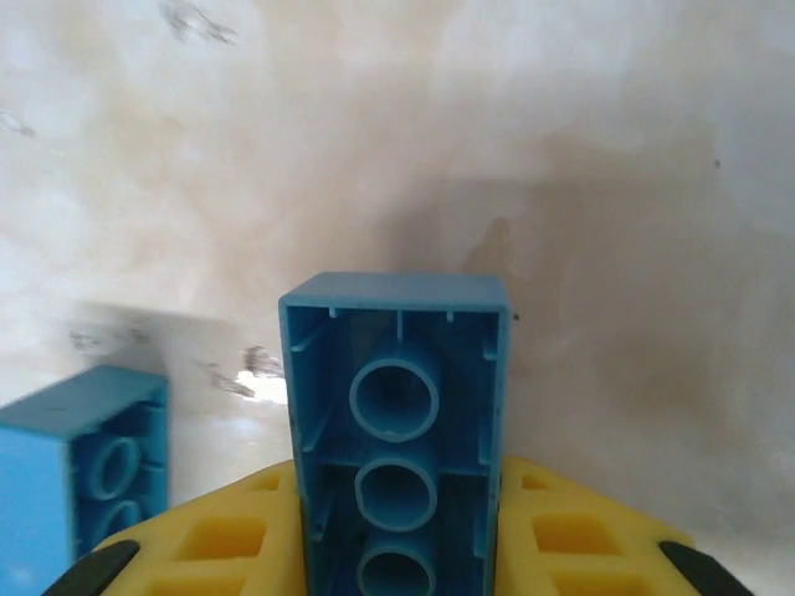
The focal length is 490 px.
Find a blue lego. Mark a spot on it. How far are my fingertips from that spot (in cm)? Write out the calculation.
Where the fingertips would meet: pixel (400, 487), depth ≈ 9.3 cm
Blue lego: pixel (395, 359), depth ≈ 7.2 cm
Ahead = object depth - fingertip depth = 7.2 - 9.3 = -2.1 cm
Right of the fingertips ≈ -0.1 cm
Down from the fingertips ≈ -2.7 cm
Distance = √(ahead² + right² + down²) = √((-2.1)² + (-0.1)² + (-2.7)²) = 3.4 cm
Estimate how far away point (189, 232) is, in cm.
10.7
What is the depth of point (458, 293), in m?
0.072
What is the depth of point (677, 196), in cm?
8.7
